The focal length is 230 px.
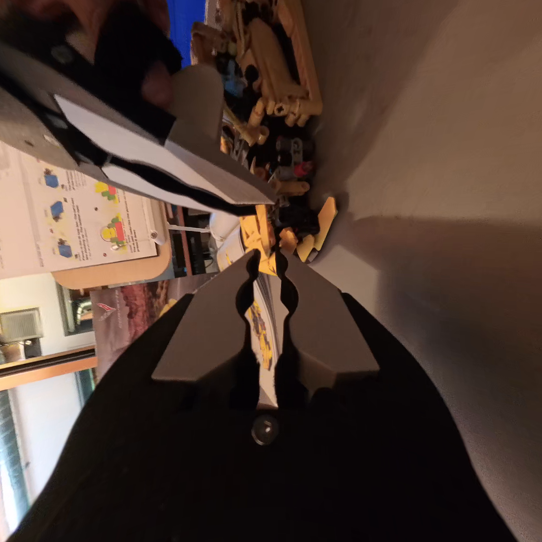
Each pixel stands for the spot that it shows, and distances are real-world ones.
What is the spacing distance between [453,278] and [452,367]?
0.04 meters

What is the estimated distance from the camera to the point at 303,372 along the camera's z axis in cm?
7.0

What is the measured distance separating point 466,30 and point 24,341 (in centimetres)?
446.5

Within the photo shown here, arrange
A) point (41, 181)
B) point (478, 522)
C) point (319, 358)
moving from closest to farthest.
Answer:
point (478, 522), point (319, 358), point (41, 181)

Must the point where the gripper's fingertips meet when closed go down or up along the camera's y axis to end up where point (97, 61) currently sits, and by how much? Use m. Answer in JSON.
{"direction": "up", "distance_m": 0.067}

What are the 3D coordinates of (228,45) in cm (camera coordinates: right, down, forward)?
(-2.9, -15.3, 15.4)

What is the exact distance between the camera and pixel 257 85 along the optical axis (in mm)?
135

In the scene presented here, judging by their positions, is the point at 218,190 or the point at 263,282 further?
the point at 263,282

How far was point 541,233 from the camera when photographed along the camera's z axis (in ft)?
0.21

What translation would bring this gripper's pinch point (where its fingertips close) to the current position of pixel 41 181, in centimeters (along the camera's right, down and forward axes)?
(-43.1, -15.3, 27.4)

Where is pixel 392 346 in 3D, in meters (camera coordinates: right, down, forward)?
(0.039, 0.024, 0.073)

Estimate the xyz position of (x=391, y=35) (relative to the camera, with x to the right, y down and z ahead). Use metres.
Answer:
(0.050, -0.099, 0.095)

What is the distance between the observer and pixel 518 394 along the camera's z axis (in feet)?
0.24

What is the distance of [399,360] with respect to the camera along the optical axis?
69 millimetres

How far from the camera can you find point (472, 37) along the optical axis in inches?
2.83

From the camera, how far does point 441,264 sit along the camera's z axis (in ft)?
0.29

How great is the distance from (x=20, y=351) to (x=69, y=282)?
389.1cm

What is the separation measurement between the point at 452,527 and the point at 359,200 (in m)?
0.12

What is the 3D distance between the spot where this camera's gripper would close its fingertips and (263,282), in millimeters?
131

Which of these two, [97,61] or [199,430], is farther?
[97,61]

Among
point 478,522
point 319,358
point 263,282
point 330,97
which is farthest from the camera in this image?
point 263,282

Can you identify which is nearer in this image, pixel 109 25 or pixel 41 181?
pixel 109 25

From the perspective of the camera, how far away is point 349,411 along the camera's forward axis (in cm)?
5.8

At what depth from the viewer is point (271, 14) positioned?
151 mm

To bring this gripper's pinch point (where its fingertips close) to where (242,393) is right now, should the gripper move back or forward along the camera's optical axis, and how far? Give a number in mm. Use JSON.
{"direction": "forward", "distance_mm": 144}

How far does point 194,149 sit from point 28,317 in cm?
433.5

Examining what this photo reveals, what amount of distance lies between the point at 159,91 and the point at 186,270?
5.784ft
